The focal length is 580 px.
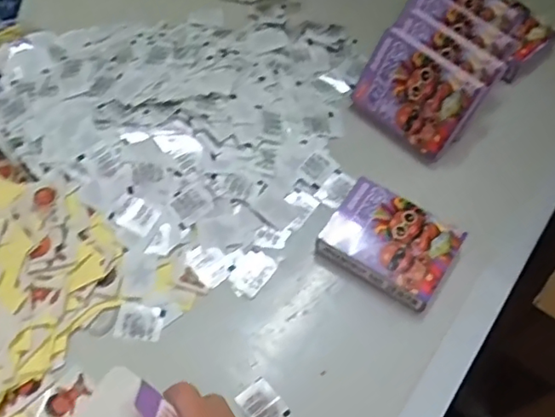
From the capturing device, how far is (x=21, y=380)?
0.381m

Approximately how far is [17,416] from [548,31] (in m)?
0.516

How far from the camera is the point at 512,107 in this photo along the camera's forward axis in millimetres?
611

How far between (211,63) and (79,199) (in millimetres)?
148

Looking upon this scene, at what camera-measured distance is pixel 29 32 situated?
1.685 feet

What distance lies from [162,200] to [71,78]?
13.4 centimetres

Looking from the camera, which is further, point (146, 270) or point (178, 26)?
point (178, 26)

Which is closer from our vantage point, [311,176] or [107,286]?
[107,286]

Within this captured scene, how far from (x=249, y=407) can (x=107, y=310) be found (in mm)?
121

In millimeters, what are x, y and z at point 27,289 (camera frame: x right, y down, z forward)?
(-169, 55, 401)

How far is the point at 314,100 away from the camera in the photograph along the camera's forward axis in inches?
19.66

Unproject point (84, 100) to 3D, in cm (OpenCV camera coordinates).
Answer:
(-15.0, -8.4, 46.9)

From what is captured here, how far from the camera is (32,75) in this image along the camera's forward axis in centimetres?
49.2

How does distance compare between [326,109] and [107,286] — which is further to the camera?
[326,109]

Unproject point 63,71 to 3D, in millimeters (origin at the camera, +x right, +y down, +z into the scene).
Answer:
(-173, -111, 489)

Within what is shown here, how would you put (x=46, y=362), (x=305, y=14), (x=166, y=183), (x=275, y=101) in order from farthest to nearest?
(x=305, y=14)
(x=275, y=101)
(x=166, y=183)
(x=46, y=362)

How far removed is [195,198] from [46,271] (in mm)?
115

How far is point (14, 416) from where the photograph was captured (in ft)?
1.232

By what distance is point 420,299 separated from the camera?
0.399 m

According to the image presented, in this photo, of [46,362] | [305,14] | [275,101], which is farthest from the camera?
[305,14]

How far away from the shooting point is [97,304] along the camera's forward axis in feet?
1.347

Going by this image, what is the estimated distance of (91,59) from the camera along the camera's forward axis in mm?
490

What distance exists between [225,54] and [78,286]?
227 millimetres
